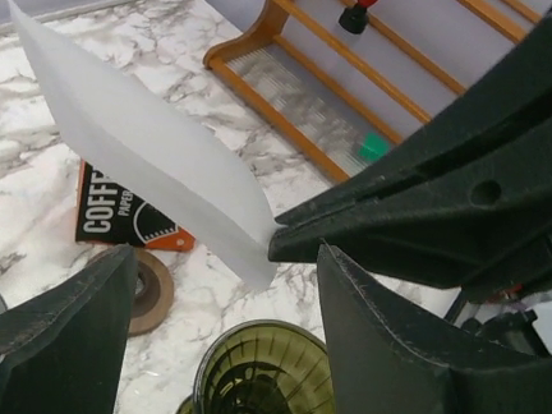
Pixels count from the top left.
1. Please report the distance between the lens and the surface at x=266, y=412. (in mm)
362mm
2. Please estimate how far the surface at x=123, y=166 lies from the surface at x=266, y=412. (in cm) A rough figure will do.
26cm
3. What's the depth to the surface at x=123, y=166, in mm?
162mm
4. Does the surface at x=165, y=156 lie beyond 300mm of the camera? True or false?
false
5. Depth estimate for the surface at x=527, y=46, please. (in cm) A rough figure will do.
15cm
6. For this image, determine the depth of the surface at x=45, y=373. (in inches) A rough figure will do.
3in
